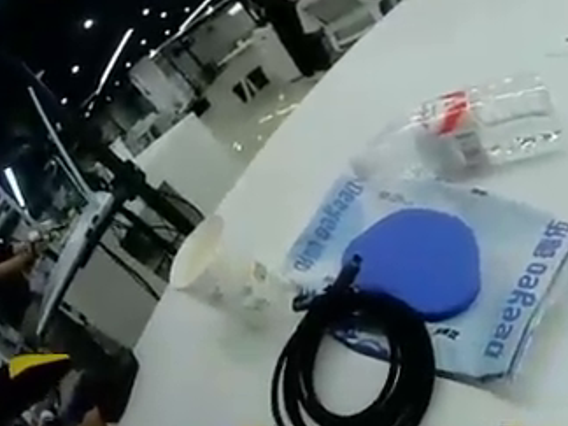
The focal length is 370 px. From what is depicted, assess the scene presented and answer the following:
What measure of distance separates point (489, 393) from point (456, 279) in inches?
2.75

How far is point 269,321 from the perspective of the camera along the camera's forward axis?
0.30 m

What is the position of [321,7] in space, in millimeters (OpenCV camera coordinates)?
(178, -1530, 2452)

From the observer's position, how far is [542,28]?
0.35 m

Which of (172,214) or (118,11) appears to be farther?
(118,11)

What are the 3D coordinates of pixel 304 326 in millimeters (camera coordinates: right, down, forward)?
(12, 75, 238)

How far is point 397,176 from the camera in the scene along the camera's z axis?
0.29 metres

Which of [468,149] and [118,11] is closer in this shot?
[468,149]

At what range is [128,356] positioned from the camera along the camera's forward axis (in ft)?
1.42

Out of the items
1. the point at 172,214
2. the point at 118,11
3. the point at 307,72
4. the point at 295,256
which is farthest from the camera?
the point at 118,11

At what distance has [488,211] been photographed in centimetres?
20.7

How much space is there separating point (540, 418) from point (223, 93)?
18.853 feet

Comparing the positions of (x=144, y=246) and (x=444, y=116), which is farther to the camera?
(x=144, y=246)

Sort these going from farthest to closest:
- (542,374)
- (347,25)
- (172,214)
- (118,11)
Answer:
(118,11)
(347,25)
(172,214)
(542,374)

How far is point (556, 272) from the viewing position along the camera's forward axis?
143mm

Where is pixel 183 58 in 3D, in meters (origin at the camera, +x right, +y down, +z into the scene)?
(-1.726, -2.481, 5.477)

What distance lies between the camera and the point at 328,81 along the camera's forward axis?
67.7cm

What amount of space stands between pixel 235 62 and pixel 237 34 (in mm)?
775

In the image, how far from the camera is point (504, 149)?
0.23 metres

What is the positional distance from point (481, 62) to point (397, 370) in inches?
14.87

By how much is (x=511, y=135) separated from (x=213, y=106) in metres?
5.72

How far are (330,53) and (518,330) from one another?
348.9cm

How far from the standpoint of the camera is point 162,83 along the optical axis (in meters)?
5.52
